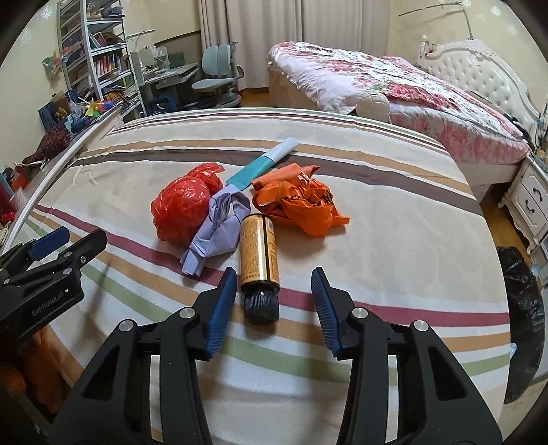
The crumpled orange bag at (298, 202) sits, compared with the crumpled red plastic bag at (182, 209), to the right in the photo.
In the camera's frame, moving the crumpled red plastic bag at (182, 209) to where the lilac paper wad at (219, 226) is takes 25 mm to the right, 12 mm down and 8 mm forward.
